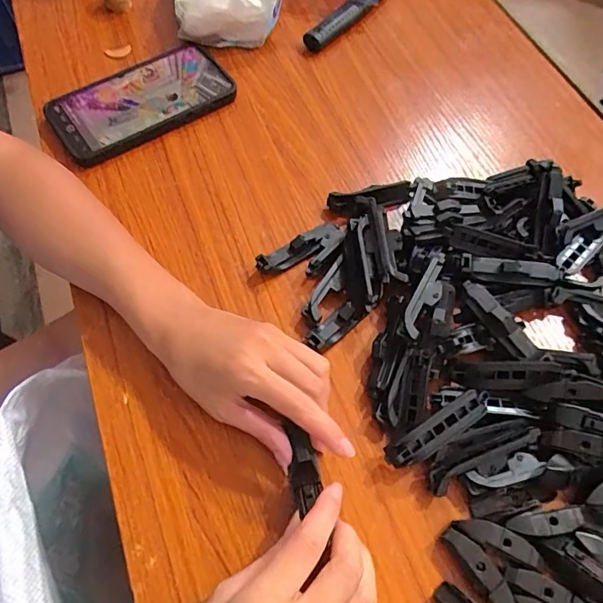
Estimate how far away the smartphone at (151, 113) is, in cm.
44.8
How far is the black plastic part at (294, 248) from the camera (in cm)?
37.6
